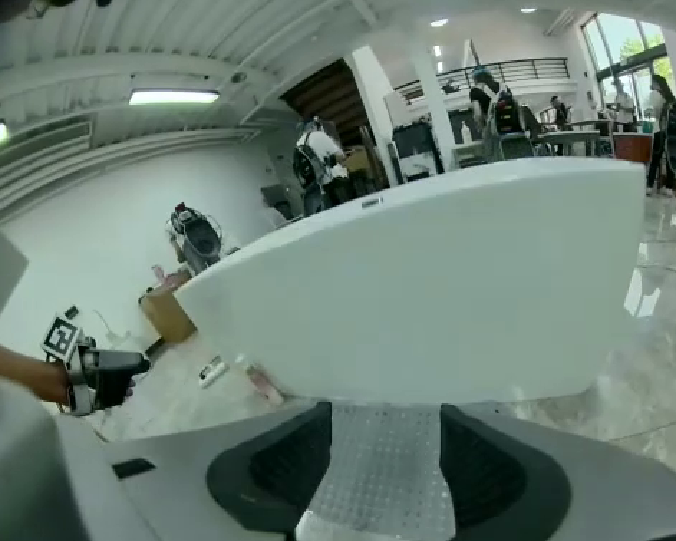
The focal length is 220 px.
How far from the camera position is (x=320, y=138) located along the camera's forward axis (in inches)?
86.07

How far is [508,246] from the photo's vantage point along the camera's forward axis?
287 millimetres

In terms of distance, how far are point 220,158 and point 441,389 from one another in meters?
4.956

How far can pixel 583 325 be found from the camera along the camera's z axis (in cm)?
26.3

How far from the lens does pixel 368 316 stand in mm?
470

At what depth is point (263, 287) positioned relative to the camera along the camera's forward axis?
560 millimetres

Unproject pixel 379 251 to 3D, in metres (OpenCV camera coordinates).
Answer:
(0.074, -0.035, 0.388)

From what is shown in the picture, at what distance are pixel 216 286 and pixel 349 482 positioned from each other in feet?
2.269

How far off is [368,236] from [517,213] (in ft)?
0.821

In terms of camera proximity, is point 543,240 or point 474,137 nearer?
point 543,240

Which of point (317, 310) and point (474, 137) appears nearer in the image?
point (317, 310)

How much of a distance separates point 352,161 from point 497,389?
2997 mm

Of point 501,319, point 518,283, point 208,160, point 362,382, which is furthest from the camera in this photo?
point 208,160

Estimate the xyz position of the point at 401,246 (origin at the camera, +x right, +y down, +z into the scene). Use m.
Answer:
(0.108, -0.044, 0.366)

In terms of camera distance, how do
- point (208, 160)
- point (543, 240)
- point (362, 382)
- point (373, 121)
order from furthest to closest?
point (208, 160)
point (373, 121)
point (362, 382)
point (543, 240)

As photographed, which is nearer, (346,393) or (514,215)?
(514,215)

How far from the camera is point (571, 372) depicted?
0.306 metres

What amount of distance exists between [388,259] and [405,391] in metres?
0.423

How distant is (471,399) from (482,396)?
0.036m

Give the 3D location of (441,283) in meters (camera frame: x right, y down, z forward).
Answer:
(0.187, 0.021, 0.364)

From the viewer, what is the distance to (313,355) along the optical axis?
62.2cm

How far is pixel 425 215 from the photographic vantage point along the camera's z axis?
12.85 inches

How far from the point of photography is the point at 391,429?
539mm
